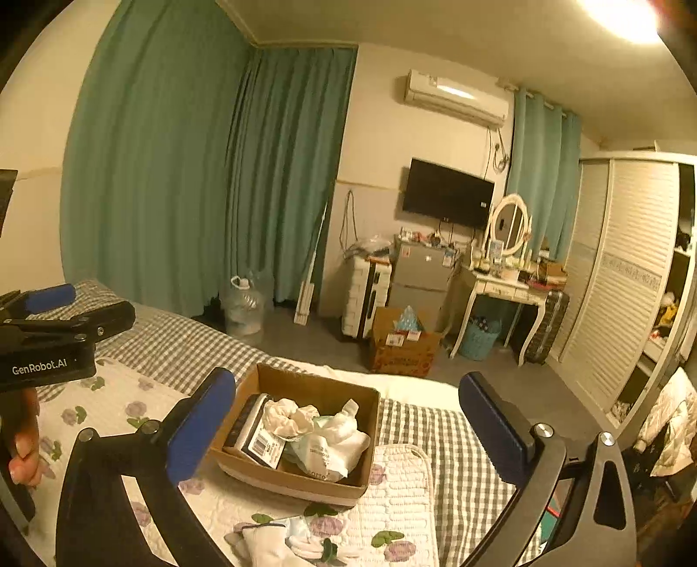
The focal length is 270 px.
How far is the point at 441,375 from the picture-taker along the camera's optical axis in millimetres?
1757

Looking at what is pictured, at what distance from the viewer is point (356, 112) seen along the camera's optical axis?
6.012 feet

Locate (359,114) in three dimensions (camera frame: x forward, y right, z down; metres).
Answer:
(1.832, 0.098, -1.443)

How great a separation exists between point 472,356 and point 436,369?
39.8 cm

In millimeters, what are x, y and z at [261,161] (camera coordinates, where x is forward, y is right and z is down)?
(1995, -729, -1102)

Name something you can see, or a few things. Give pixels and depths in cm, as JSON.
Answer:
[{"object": "pale green soft pack", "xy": [331, 441], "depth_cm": 34.9}, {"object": "cream cloth", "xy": [285, 415], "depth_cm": 37.7}, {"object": "cardboard box", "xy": [301, 384], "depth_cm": 44.1}]

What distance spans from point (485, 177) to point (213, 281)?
2.49 metres

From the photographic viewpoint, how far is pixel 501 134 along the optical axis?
1767 mm

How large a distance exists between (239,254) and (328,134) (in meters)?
1.30

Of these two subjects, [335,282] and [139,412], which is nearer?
[139,412]

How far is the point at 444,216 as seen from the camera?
6.535 feet

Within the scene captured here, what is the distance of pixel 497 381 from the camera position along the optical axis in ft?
5.67

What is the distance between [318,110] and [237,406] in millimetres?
2256

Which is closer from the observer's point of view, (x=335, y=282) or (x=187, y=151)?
(x=187, y=151)

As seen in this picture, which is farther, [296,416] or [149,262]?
[149,262]

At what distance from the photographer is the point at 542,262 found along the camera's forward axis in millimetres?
1876

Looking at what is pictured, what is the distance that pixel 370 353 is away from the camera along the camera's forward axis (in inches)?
71.92

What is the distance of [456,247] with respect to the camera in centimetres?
210.3
